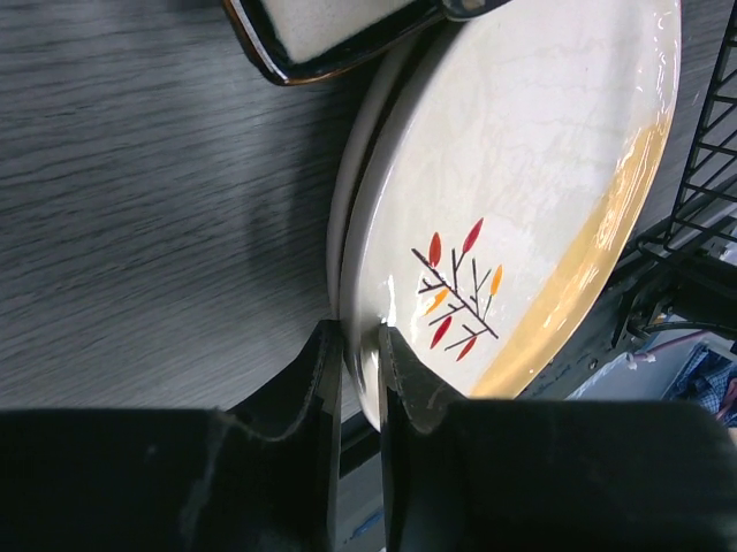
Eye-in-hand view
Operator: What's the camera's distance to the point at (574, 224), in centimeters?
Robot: 21.9 centimeters.
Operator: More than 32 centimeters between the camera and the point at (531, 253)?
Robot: nope
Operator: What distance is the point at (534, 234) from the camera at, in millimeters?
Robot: Somewhere near 200 millimeters.
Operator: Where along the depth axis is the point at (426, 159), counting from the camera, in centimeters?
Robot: Its depth is about 13.5 centimeters.
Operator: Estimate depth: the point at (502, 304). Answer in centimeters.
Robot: The point at (502, 304) sits about 21.1 centimeters away.
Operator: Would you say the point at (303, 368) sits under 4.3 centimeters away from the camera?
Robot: nope
